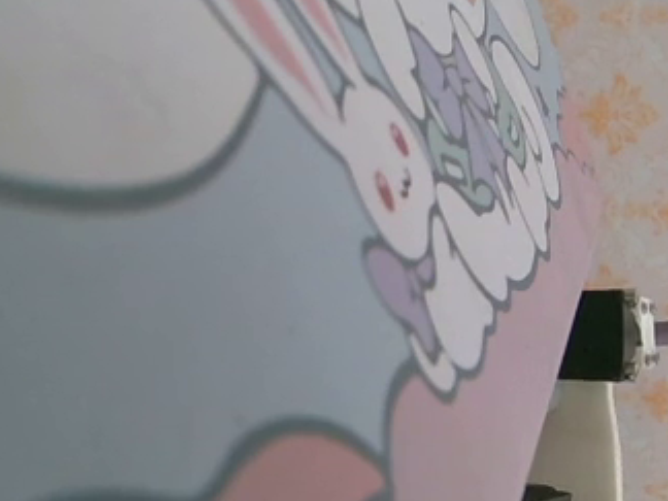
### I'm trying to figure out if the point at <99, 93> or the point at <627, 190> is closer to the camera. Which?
The point at <99, 93>

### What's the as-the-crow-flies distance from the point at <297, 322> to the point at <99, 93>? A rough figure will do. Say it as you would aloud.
One inch

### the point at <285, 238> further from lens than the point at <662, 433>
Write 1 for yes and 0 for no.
0

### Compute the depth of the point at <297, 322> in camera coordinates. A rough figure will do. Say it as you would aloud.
Three inches

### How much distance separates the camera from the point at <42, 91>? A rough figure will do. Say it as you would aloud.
Two inches

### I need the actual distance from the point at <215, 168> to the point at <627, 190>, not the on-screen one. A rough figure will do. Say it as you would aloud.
Twenty-four inches

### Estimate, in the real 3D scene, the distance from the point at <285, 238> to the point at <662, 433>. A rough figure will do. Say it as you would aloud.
Twenty-five inches

